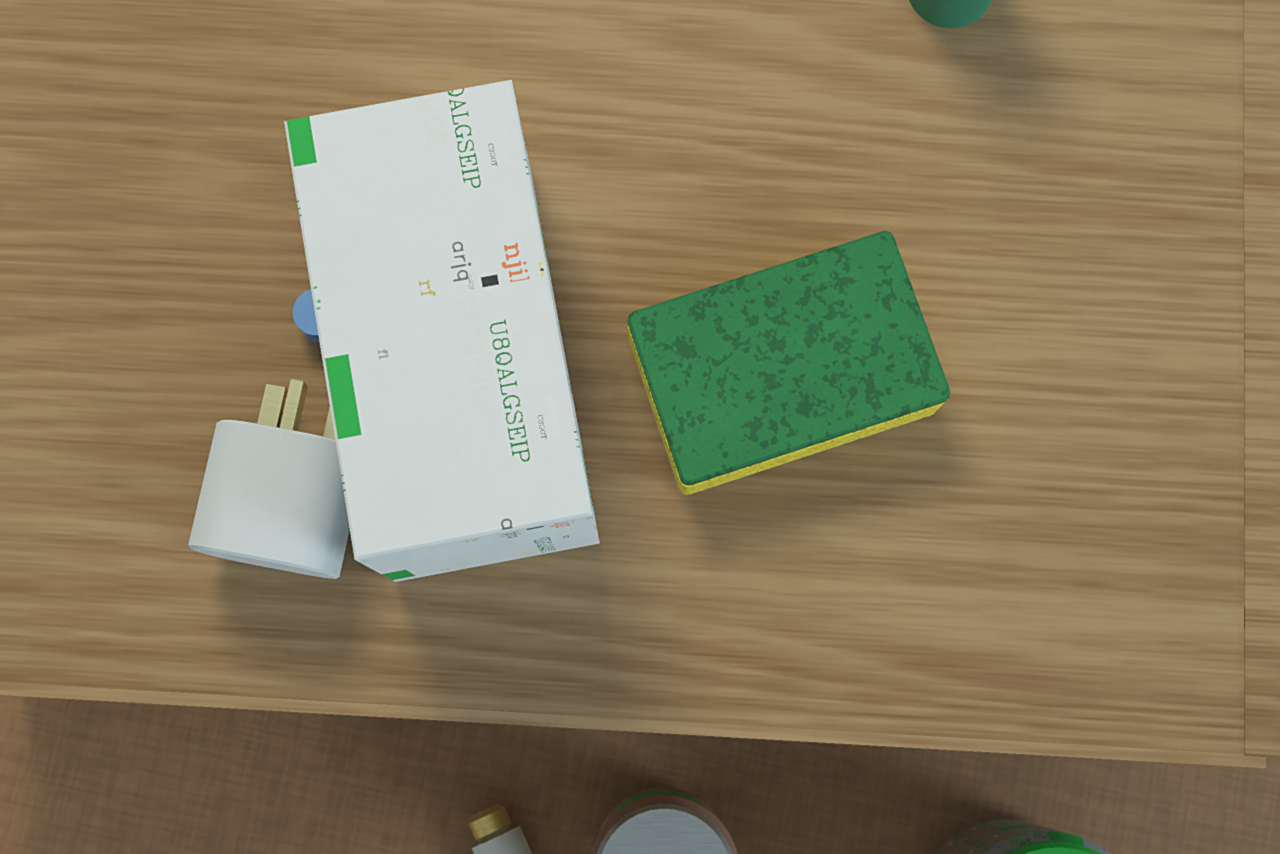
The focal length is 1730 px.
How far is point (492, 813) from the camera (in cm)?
82.8
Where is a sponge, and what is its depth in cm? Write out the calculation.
Pixel: (787, 362)
Endpoints: (651, 406), (923, 317)
Size in the image = sqrt((923 - 651)**2 + (406 - 317)**2) = 286 px
Real size ~ 9.1 cm
Depth = focal length * real size / size in the image = 1730 * 9.1 / 286 = 55.0 cm
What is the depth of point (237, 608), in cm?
56.5
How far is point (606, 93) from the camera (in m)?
0.59
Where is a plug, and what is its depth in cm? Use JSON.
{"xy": [497, 833], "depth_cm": 82.8}
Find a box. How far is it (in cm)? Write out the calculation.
Pixel: (439, 333)
Endpoints: (393, 101), (479, 565)
Size in the image = sqrt((479 - 393)**2 + (565 - 101)**2) = 472 px
Real size ~ 14.5 cm
Depth = focal length * real size / size in the image = 1730 * 14.5 / 472 = 53.1 cm
